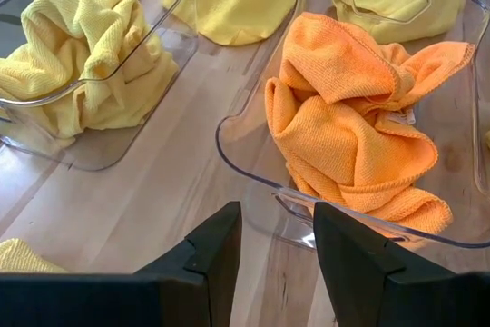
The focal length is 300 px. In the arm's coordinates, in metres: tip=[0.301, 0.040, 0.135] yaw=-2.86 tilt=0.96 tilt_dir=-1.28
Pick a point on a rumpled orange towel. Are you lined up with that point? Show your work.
Rumpled orange towel: pixel (352, 127)
Spot straight below the gripper: (269, 298)
Gap right in the picture ≈ 0.067 m
Gap up in the picture ≈ 0.114 m
Picture right, in the arm's axes = (cos(yaw), sin(yaw)) = (cos(-2.86), sin(-2.86)) = (-0.961, -0.278)
Picture up, in the arm's axes = (-sin(yaw), cos(yaw)) = (0.278, -0.961)
Move = gap right * picture right + gap up * picture up = 0.067 * (-0.961, -0.278) + 0.114 * (0.278, -0.961) = (-0.033, -0.128) m
Goal = tip + move = (0.301, 0.040) + (-0.033, -0.128) = (0.268, -0.088) m
Distance to move = sqrt((-0.033)^2 + (-0.128)^2) = 0.132 m
Lined up (within 0.02 m)? 0.132 >= 0.02, so no
